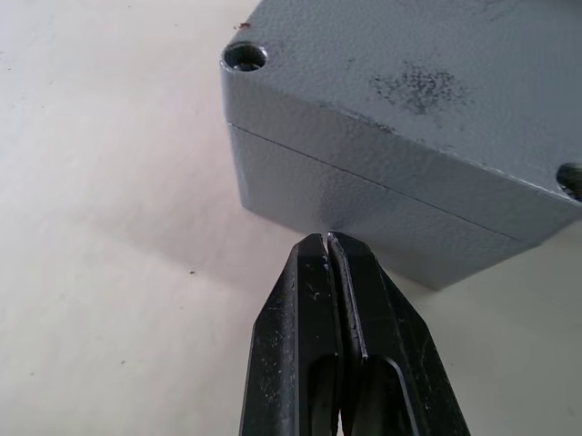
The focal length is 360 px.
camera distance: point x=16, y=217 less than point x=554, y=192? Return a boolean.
False
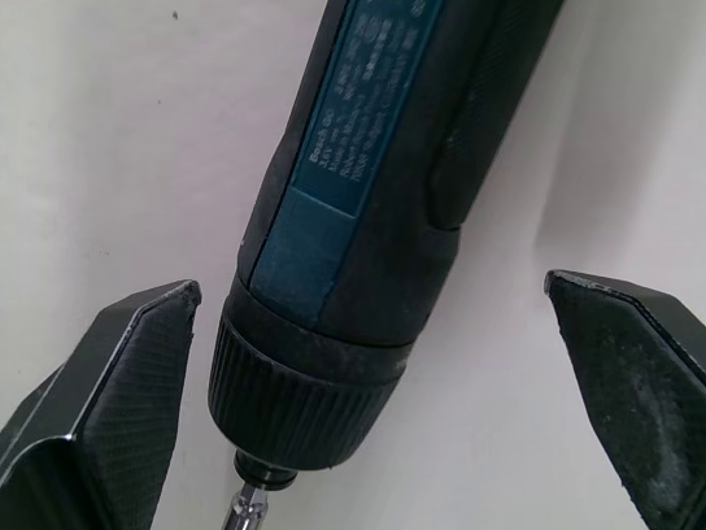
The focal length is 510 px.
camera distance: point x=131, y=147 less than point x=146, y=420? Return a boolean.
False
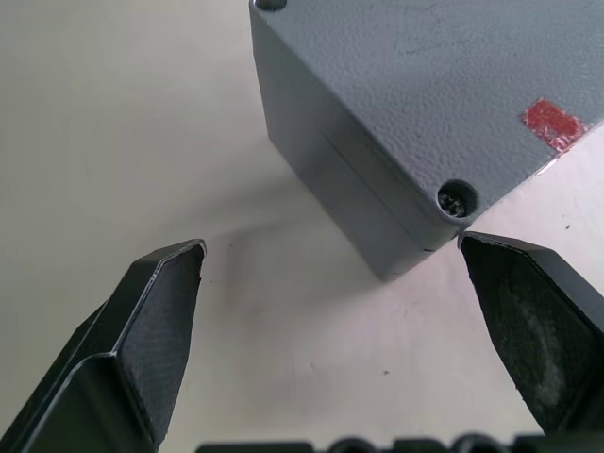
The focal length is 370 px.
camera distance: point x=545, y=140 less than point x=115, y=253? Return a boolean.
True
